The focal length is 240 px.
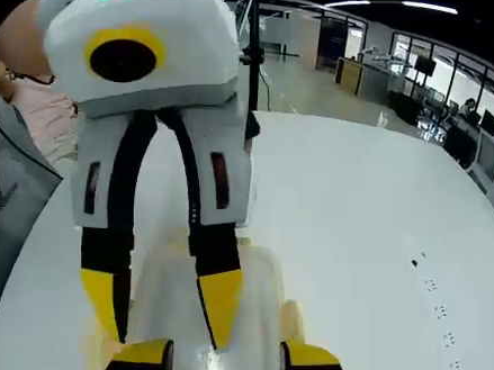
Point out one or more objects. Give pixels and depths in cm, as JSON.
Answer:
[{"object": "seated person", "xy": [41, 108], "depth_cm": 69.5}, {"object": "yellow latch", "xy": [291, 317], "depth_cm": 20.6}]

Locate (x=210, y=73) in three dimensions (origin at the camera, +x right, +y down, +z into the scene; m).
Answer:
(-0.012, -0.043, 0.082)

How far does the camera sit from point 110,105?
0.316 ft

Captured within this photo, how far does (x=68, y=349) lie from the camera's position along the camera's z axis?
14.2cm

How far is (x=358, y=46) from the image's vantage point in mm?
5154

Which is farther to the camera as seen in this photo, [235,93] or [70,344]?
[70,344]

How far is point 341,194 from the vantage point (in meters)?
0.38

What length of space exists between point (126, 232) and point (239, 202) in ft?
0.21

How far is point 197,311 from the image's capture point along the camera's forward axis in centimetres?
20.2

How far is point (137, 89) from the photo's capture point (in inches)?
3.29

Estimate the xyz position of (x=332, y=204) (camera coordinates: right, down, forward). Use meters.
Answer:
(0.133, 0.026, 0.351)

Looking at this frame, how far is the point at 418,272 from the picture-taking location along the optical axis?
0.26 m

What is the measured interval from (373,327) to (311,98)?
154.79 inches

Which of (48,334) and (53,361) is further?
(48,334)

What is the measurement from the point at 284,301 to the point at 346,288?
0.08 metres

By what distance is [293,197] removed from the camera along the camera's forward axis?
354mm

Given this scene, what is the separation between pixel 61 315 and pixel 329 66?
273.42 inches

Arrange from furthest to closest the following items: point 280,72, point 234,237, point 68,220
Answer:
point 280,72 → point 68,220 → point 234,237
